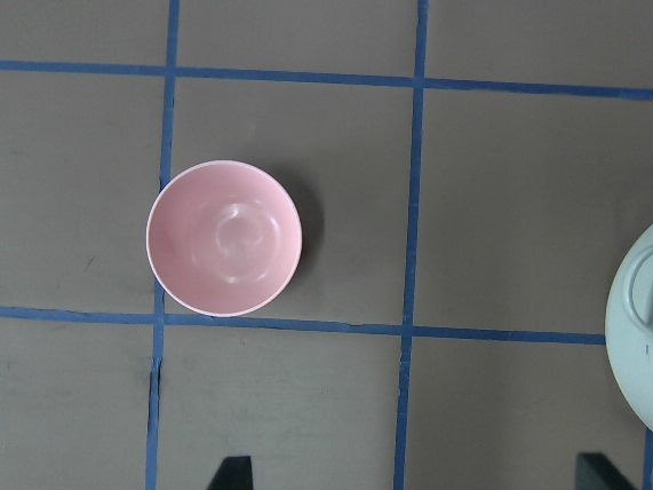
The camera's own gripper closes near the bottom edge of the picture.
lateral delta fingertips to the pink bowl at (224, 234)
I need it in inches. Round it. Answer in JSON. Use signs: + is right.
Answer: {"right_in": -6}
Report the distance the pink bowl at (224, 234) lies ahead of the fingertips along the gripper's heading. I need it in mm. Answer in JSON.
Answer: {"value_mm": 354}
